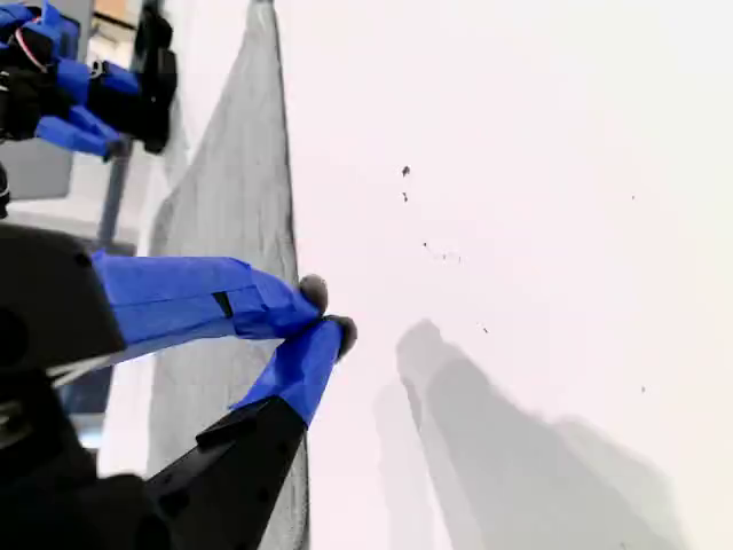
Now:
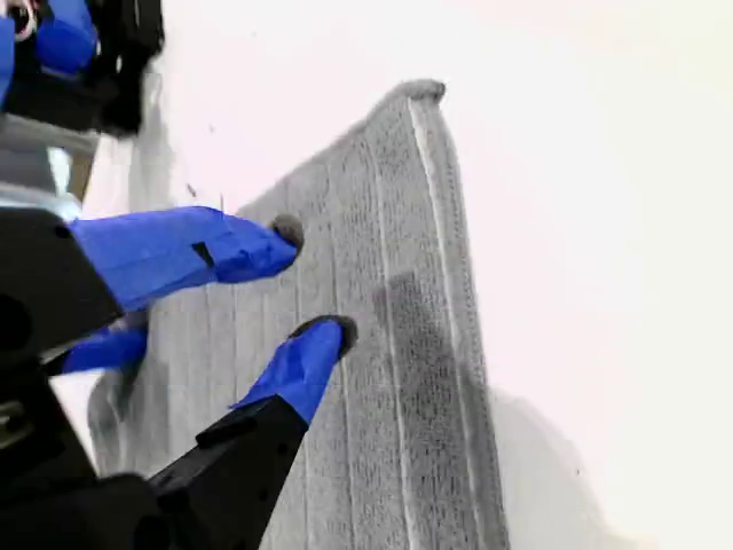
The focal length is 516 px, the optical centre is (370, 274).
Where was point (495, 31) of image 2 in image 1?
out of view
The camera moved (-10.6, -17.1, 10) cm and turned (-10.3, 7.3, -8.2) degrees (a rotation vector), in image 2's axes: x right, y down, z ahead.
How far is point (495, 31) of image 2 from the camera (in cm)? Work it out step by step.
Match in image 1: out of view, so can't triangulate
Depth ≈ 12.7 cm
